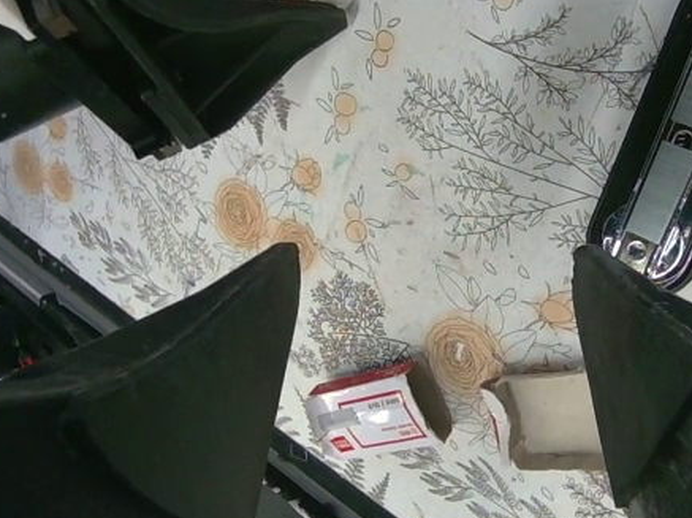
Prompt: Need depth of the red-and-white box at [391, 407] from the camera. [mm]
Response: About 284mm.

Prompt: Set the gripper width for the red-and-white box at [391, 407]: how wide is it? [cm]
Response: Around 3.9cm across.

